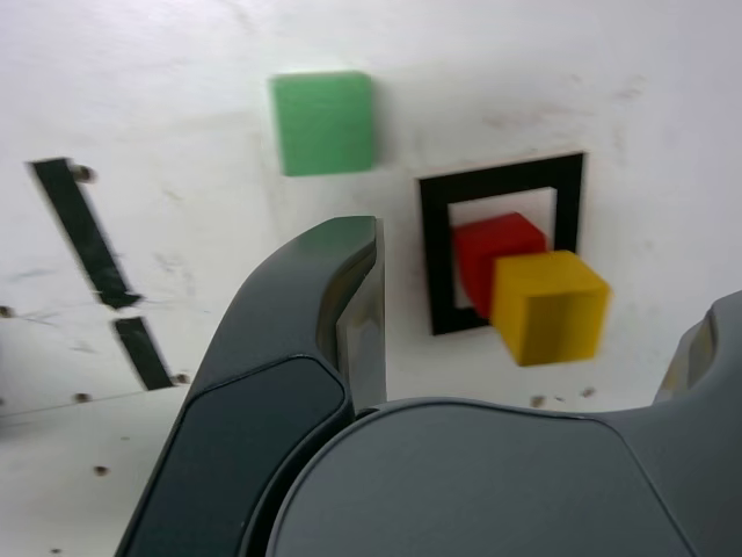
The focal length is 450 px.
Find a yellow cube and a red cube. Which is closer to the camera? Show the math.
Yellow cube: at (548, 305), depth ≈ 19.8 cm
Red cube: at (493, 257), depth ≈ 23.1 cm
Comparison: 19.8 < 23.1
Closer to the camera: yellow cube
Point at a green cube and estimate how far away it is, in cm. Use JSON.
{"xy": [324, 122], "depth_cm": 19.8}
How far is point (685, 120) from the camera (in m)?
0.247
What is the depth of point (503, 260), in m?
0.225
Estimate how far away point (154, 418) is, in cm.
30.5
